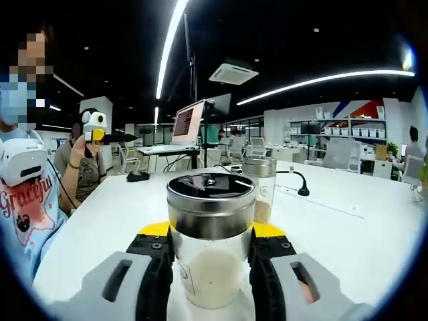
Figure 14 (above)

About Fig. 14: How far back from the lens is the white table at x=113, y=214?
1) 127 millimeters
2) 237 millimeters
2
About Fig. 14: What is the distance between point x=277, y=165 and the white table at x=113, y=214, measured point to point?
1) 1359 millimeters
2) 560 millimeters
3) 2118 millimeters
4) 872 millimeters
4
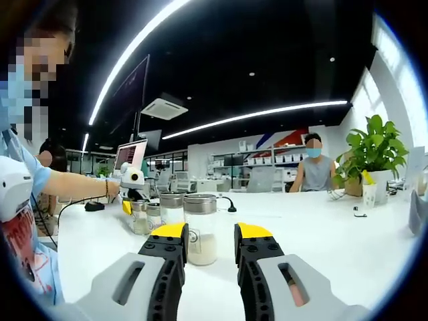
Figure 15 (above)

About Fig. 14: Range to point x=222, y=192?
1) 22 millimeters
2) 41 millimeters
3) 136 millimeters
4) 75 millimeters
4
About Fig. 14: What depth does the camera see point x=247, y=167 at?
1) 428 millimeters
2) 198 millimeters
2
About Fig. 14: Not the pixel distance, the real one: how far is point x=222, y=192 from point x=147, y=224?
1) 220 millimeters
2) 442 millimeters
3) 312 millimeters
1
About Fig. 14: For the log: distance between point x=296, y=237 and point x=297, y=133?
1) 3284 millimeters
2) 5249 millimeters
2
